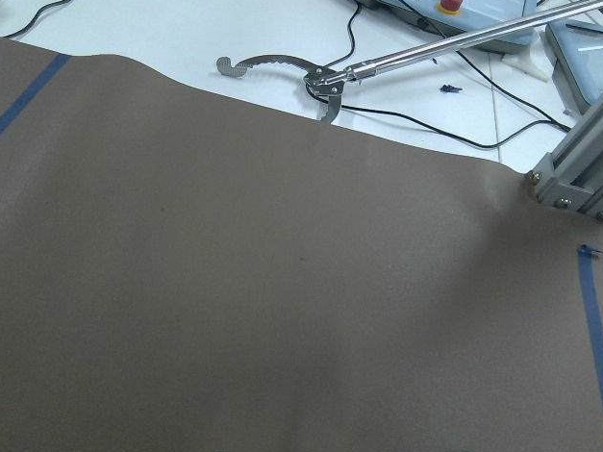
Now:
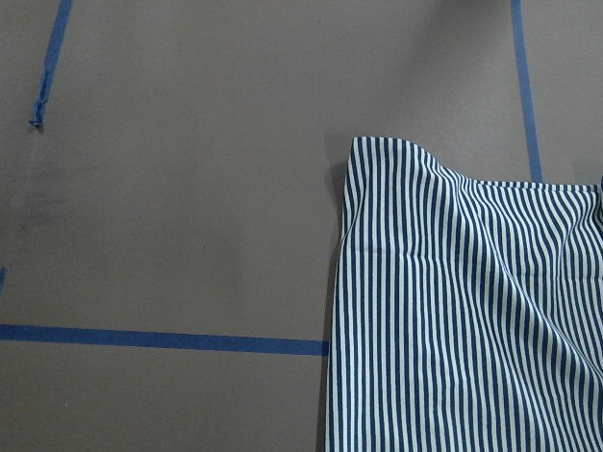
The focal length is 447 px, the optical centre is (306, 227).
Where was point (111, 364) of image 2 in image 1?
out of view
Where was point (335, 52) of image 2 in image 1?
[318, 310]
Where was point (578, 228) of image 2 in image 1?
out of view
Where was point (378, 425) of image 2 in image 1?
out of view
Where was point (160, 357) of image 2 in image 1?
out of view
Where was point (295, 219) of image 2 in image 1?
out of view
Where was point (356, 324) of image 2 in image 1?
out of view
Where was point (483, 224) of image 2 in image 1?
out of view
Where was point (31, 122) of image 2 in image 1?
out of view
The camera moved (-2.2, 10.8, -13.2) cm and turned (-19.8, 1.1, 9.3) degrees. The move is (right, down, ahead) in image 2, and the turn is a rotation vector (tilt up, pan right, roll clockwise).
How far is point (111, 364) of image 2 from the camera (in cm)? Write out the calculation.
Match in image 1: out of view, so can't triangulate
Estimated depth ≈ 29.3 cm
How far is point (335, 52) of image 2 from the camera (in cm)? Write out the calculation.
Match in image 1: (318, 310)
Lens distortion: small
Without the rotation = (318, 310) rotated by (19.8, -1.1, -9.3) degrees = (310, 152)
Shift in y = 152 - 52 = 100 px
Pixels from centre = 152 - 227 = -75 px
Depth = (focal length × move down - pixels from centre × move ahead) / shift = (447 × 10.8 - (-75) × (-13.2)) / 100 = (4827.6 - 990) / 100 = 3837.6 / 100 = 38.4 cm
